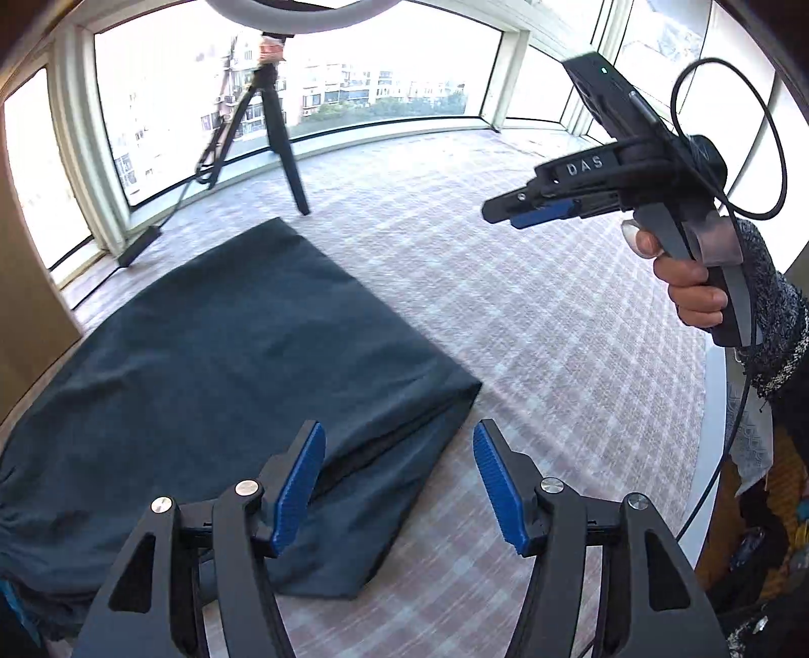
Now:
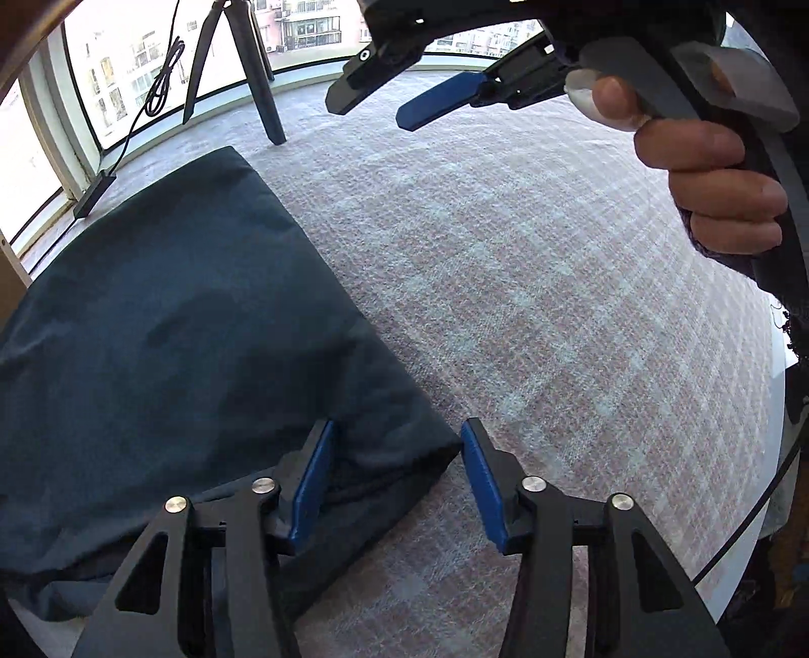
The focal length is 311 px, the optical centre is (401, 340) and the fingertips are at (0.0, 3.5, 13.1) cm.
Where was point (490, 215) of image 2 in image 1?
[466, 261]
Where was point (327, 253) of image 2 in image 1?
[374, 294]
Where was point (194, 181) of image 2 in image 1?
[258, 244]
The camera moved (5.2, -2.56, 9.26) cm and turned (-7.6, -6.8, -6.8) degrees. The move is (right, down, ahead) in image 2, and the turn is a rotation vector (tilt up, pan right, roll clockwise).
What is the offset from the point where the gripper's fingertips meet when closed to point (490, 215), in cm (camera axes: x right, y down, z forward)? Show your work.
Match in image 1: (466, 261)
Lens distortion: too large to triangulate
Depth by eye ≈ 17.9 cm
Right of the camera ≈ 5.6 cm
Down from the camera ≈ -7.9 cm
From the fingertips = (right, down, depth) − fingertips = (5.6, -7.9, 17.9) − (0.0, 3.5, 13.1) = (5.6, -11.4, 4.8) cm
If I closed now, would that point be between the fingertips? no
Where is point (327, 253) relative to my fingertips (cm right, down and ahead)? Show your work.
Match in image 1: (374, 294)
Lens distortion: small
Without the rotation = (374, 294) rotated by (7.6, 6.8, 6.8) degrees = (419, 250)
Disparity in x = 419 − 327 = 92 px
Pixels from centre = 419 − 401 = 18 px
Depth = (focal length × move right − pixels from centre × move ahead) ÷ disparity = (311 × 5.2 − 18 × 9.26) ÷ 92 = (1617.2 − 166.68) ÷ 92 = 1450.52 ÷ 92 = 15.8 cm
Right of the camera ≈ -4.0 cm
Down from the camera ≈ -4.6 cm
From the fingertips = (right, down, depth) − fingertips = (-4.0, -4.6, 15.8) − (0.0, 3.5, 13.1) = (-4.0, -8.1, 2.7) cm
If I closed now, would that point be between the fingertips? no
